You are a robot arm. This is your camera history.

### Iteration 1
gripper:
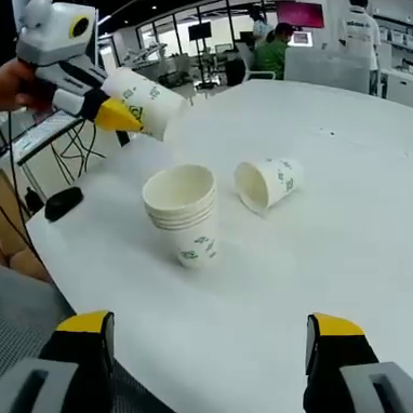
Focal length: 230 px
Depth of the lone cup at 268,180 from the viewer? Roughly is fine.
Roughly 292 millimetres.
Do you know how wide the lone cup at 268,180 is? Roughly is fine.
Roughly 64 millimetres.

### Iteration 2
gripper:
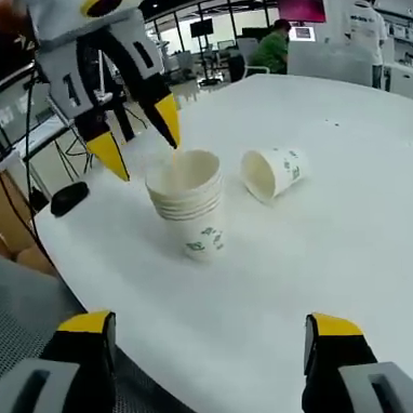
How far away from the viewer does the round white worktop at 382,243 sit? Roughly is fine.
Roughly 225 millimetres.
